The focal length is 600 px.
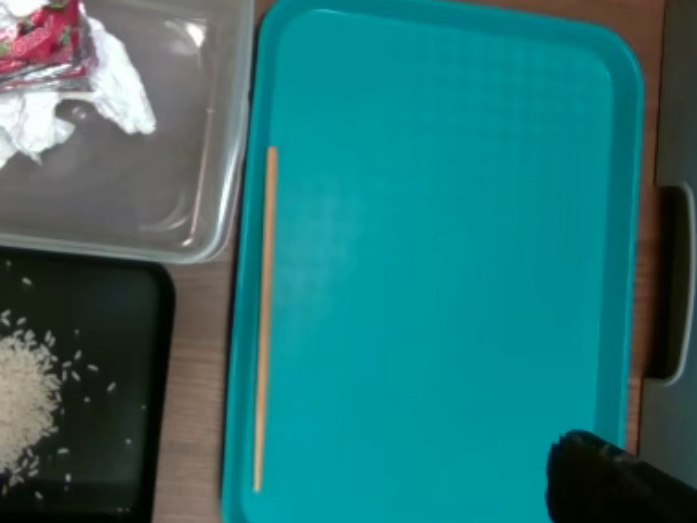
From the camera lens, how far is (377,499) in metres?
0.45

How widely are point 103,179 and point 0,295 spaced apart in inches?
4.06

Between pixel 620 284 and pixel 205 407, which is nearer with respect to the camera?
pixel 205 407

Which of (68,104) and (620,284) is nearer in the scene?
(68,104)

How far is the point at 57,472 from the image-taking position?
0.38m

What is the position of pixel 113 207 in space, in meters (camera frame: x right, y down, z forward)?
(-0.162, -0.037, 0.392)

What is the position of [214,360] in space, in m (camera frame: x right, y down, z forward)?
(-0.095, 0.069, 0.413)

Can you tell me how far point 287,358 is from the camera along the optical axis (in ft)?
1.40

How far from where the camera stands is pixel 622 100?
50.0 centimetres

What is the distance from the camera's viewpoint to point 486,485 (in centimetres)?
47.1

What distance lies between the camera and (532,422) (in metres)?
0.48

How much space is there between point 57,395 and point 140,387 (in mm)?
55

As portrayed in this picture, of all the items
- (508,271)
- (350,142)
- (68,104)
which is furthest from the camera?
(508,271)

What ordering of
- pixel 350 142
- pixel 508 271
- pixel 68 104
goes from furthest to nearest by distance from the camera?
pixel 508 271 > pixel 350 142 > pixel 68 104

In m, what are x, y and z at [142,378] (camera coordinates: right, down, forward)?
(-0.141, 0.080, 0.397)

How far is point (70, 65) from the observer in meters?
0.34

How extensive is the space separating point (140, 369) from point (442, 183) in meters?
0.26

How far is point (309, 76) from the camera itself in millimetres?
433

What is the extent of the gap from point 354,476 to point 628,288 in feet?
0.83

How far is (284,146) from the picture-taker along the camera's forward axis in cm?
42.7

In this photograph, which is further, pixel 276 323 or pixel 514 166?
pixel 514 166

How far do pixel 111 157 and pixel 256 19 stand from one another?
0.475 feet
